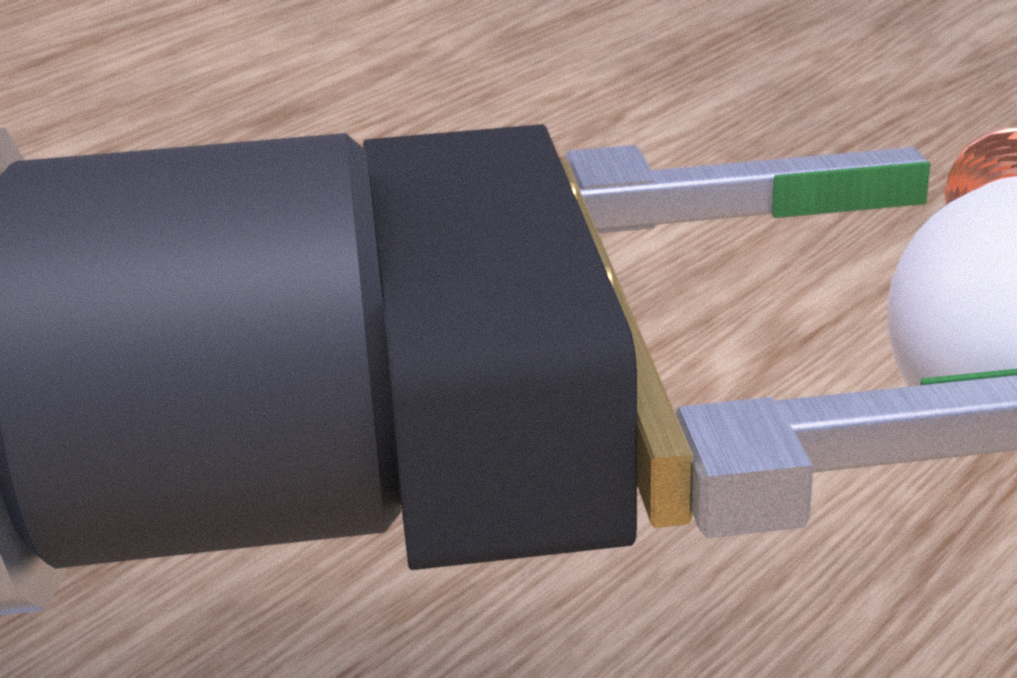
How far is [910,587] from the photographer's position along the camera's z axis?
0.434 m

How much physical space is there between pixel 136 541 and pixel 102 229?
0.049m

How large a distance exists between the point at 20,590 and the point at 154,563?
0.200 meters

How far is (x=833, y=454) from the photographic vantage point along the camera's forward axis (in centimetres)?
22.2

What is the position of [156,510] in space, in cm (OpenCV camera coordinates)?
(-5.4, 2.6, 23.1)

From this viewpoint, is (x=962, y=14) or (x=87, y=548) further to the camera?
(x=962, y=14)

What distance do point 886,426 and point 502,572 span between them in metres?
0.227

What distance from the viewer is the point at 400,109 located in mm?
669

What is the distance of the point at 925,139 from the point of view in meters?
0.663

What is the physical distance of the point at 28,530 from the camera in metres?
0.230

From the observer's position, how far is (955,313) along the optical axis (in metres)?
0.238

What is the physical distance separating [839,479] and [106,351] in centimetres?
30.2

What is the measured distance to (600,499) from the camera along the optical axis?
0.224 meters

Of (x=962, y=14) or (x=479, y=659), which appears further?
(x=962, y=14)

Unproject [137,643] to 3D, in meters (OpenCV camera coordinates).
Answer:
(-0.099, 0.082, 0.406)

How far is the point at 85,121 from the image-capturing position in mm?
649

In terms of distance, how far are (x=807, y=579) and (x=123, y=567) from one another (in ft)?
0.640

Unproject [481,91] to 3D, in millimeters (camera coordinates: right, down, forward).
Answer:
(-12, -112, 686)

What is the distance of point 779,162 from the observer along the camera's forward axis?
303 millimetres

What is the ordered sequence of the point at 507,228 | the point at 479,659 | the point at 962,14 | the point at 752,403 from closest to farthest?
the point at 752,403, the point at 507,228, the point at 479,659, the point at 962,14

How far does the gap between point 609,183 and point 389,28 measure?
46.6cm

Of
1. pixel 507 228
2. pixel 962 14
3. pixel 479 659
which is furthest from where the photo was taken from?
pixel 962 14

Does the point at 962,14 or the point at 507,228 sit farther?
the point at 962,14
